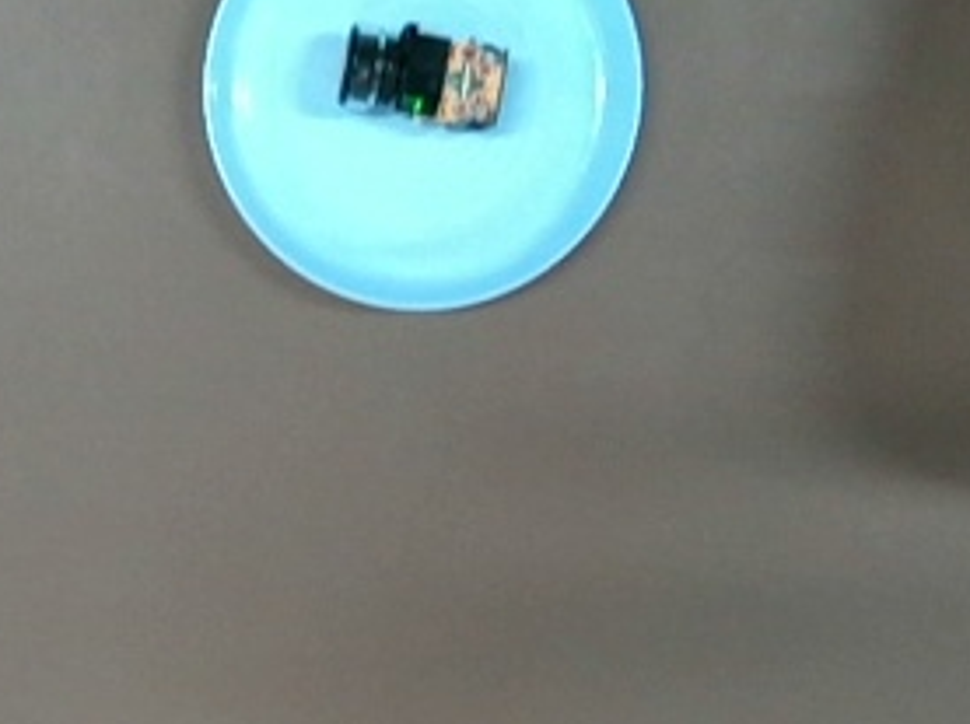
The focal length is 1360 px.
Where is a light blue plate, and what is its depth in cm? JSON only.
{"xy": [397, 211], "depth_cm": 59.7}
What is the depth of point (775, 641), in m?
0.63
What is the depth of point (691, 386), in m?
0.61
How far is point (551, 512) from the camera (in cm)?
62.1
